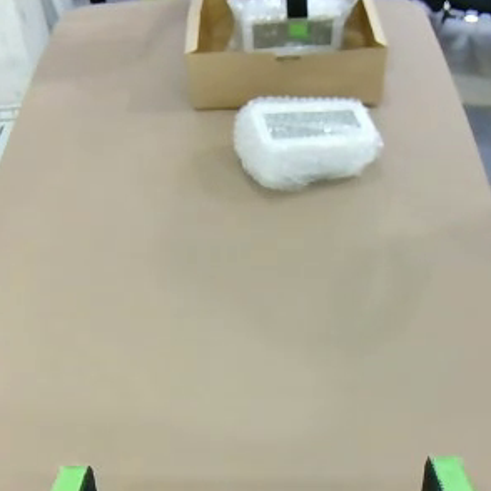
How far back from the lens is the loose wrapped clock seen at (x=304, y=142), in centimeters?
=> Approximately 62.0 cm.
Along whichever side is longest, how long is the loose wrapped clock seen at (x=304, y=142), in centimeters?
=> I make the loose wrapped clock seen at (x=304, y=142) about 16.0 cm.
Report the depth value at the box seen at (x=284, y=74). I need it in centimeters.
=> Around 70.1 cm.
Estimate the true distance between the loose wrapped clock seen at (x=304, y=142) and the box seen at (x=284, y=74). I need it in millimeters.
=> Roughly 137 mm in a straight line.
